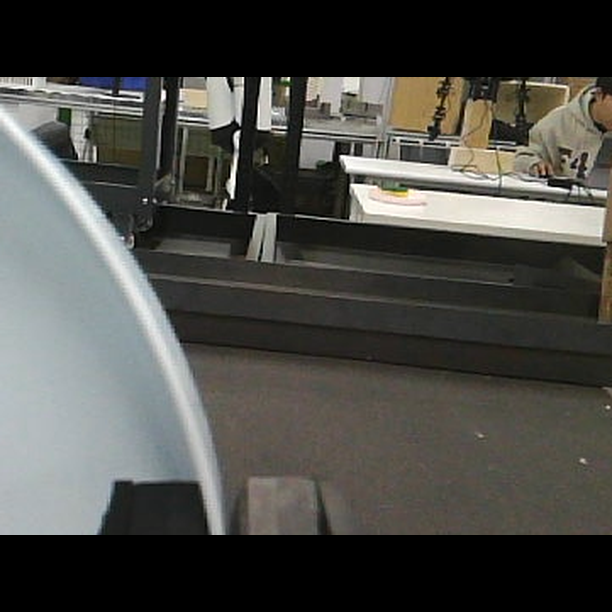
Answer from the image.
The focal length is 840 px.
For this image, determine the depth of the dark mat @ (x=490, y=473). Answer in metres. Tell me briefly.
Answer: Looks like 0.828 m.
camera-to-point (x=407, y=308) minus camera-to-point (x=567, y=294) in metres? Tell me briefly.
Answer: About -0.313 m.
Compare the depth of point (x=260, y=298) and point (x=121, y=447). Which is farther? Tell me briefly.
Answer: Point (x=260, y=298) is deeper.
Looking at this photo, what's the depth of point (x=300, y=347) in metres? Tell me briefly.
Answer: It's 1.108 m away.
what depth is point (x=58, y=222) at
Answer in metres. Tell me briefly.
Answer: Estimated at 0.118 m.
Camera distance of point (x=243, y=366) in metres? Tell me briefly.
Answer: That's 1.056 m.
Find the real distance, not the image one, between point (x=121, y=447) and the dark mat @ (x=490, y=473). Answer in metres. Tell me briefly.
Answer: ~0.737 m
